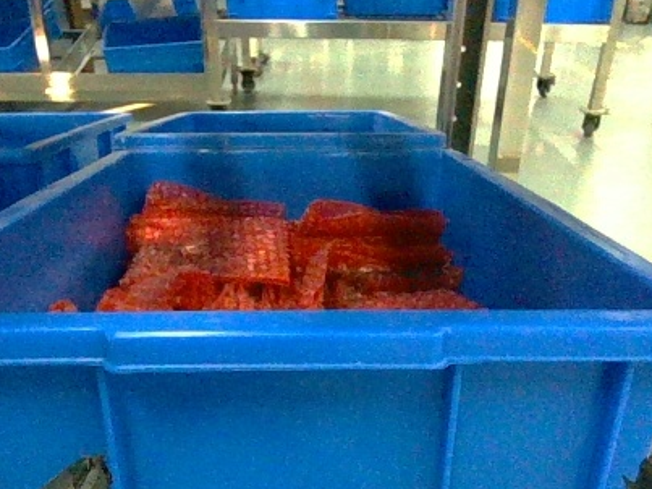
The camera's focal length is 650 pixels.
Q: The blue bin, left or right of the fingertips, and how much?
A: 1.0 inches to the left.
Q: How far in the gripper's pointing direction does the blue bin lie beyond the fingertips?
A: About 4.6 inches.
